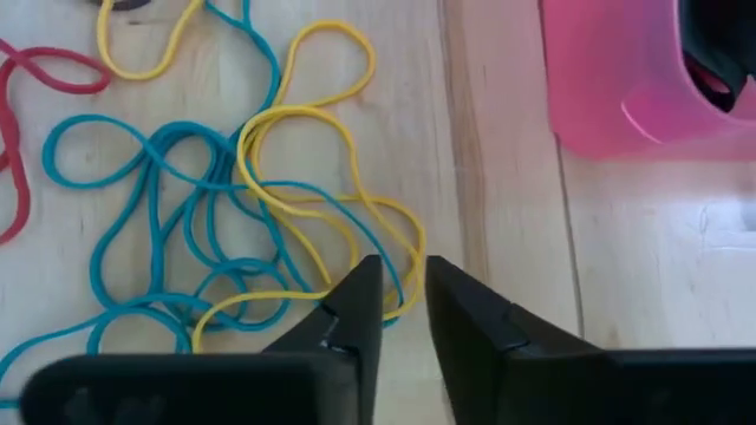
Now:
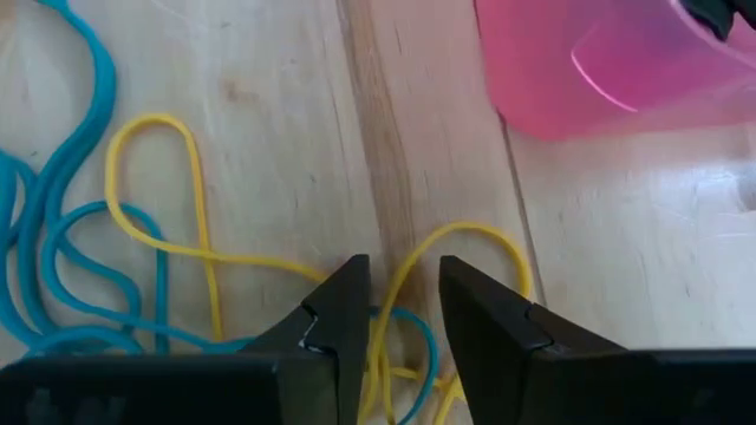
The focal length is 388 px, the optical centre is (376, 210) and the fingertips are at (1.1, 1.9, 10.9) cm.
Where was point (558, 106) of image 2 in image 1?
[604, 135]
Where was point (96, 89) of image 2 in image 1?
[271, 86]
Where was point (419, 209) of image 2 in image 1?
[490, 203]
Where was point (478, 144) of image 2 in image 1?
[538, 157]
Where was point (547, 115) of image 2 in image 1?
[595, 140]
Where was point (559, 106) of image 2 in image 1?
[605, 135]
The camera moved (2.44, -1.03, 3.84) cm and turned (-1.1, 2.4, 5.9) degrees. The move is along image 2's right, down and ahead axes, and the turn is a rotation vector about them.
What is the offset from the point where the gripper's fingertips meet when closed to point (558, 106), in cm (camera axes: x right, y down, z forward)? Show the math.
Match in image 1: (604, 135)
Lens distortion: small, but the point shifts too little to triangulate reliably
Depth by eye ≈ 9.0 cm
Right of the camera = (x − centre x) × depth ÷ focal length = (558 − 376) × 9.0 ÷ 388 = 4.2 cm
Down from the camera = (y − centre y) × depth ÷ focal length = (106 − 210) × 9.0 ÷ 388 = -2.4 cm
Offset = (right, down, depth) − fingertips = (4.2, -2.4, 9.0) − (1.1, 1.9, 10.9) = (3.1, -4.3, -1.9) cm
Is that point where the fingertips would close? no
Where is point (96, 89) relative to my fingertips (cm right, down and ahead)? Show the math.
Match in image 1: (271, 86)
Lens distortion: small
Without the rotation = (271, 86) rotated by (1.1, -2.4, -5.9) degrees = (240, 89)
Disparity in x = 240 − 96 = 144 px
Pixels from centre = 240 − 376 = -136 px
Depth = (focal length × move right − pixels from centre × move ahead) ÷ disparity = (388 × 2.44 − (-136) × 3.84) ÷ 144 = (946.72 − (-522.24)) ÷ 144 = 1468.96 ÷ 144 = 10.2 cm
Right of the camera = (x − centre x) × depth ÷ focal length = (96 − 376) × 10.2 ÷ 388 = -7.4 cm
Down from the camera = (y − centre y) × depth ÷ focal length = (89 − 210) × 10.2 ÷ 388 = -3.2 cm
Offset = (right, down, depth) − fingertips = (-7.4, -3.2, 10.2) − (1.1, 1.9, 10.9) = (-8.5, -5.1, -0.7) cm
Is that point where the fingertips would close? no
